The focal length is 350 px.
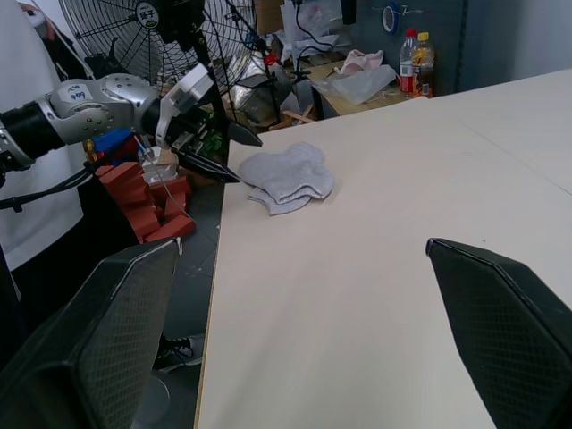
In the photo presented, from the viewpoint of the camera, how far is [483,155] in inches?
18.25

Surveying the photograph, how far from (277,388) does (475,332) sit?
0.21 m

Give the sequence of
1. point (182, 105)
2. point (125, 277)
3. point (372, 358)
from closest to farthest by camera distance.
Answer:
point (125, 277) → point (372, 358) → point (182, 105)

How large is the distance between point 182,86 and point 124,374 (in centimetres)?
35.3

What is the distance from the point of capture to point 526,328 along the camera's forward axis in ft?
0.21

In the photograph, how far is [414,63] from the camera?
95.6cm

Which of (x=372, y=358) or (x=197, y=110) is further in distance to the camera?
(x=197, y=110)

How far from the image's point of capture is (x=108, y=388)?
2.38 inches

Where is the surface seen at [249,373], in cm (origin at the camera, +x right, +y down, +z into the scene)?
(-2.8, 12.6, 27.3)

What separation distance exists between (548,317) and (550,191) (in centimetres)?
39.8

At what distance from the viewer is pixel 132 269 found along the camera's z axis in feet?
0.24

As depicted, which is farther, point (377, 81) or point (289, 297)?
point (377, 81)

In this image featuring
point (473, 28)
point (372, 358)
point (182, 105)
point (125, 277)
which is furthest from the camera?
point (473, 28)

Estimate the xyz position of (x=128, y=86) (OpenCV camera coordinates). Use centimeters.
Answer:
(-17.0, -13.6, 37.6)

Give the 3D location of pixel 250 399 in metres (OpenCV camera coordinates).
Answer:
(-0.026, 0.138, 0.255)

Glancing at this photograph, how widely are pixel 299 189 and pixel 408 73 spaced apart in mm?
707

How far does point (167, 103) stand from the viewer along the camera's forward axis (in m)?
0.38

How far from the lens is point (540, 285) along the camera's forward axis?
0.225ft

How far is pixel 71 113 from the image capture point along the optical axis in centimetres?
34.3

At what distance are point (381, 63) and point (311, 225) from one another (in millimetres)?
1077

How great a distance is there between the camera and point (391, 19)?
1155 mm

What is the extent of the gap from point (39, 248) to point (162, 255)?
456mm

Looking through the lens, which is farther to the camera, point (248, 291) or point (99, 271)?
point (248, 291)
